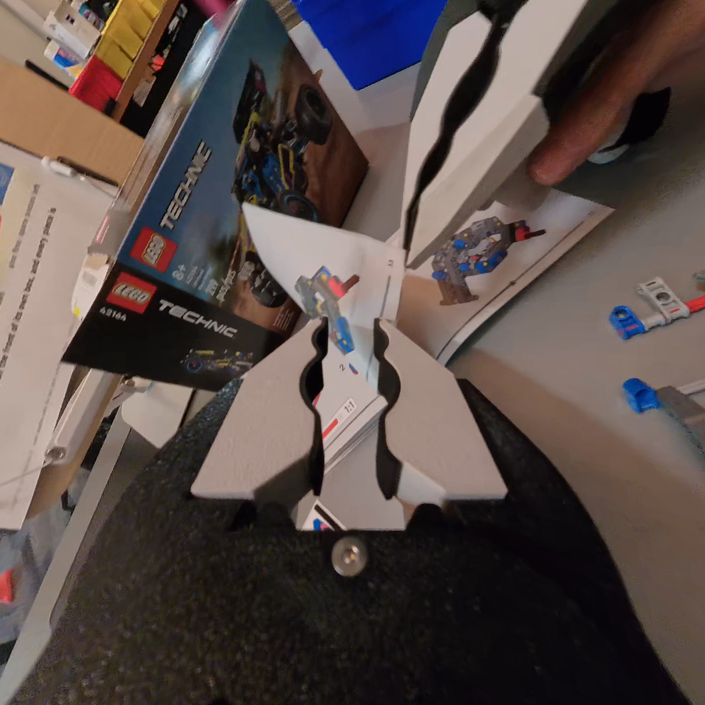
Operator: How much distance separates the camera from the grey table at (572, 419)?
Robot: approximately 15.0 centimeters
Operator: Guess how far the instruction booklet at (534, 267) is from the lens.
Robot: approximately 17.7 centimeters
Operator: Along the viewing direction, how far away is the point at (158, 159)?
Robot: approximately 17.8 centimeters
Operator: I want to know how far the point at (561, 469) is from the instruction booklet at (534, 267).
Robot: approximately 11.3 centimeters
